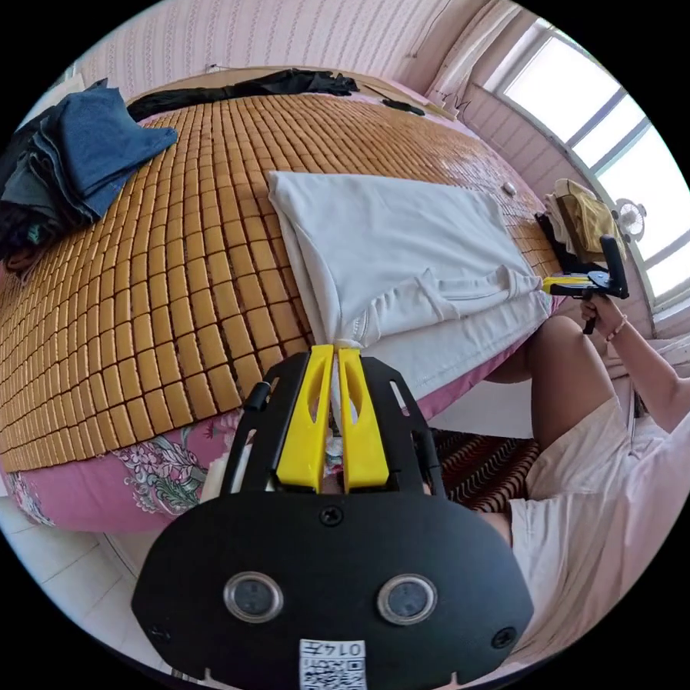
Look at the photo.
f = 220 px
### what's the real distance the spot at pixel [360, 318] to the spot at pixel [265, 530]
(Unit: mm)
222

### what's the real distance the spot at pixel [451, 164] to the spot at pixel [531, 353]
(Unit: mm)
624

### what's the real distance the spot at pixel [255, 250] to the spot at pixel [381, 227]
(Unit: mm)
190

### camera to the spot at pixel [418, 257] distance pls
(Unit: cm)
30.7

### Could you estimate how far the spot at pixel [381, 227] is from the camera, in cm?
30.5

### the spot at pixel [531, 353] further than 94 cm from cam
No

